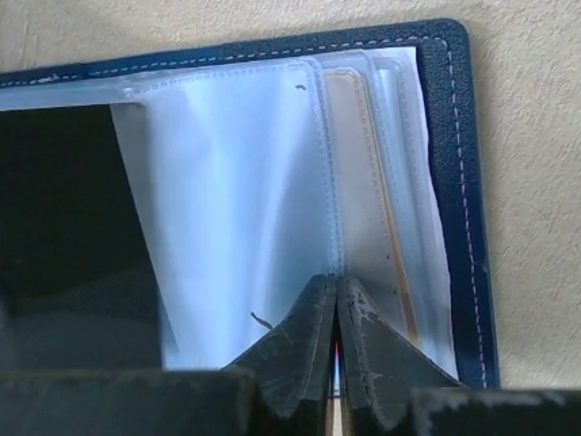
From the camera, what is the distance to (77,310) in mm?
160

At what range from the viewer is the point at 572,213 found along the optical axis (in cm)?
12.5

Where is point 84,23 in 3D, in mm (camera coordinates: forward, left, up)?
(159, 54, 52)

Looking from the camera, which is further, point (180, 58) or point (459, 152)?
point (180, 58)

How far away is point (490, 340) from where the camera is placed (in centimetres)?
14.1

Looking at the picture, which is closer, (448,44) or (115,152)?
(448,44)

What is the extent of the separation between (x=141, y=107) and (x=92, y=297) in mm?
52

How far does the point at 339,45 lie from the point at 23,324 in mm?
101

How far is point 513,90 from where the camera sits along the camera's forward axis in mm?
119

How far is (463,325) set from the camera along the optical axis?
0.463 feet

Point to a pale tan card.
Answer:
(377, 197)

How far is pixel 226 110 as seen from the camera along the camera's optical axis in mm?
144

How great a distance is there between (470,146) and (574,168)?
2.3cm

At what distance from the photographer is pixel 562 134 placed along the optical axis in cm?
11.9

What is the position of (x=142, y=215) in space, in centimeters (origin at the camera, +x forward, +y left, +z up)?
(16.5, 4.0, 0.1)

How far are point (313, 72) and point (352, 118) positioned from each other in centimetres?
1.4

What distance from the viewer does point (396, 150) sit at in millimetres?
130
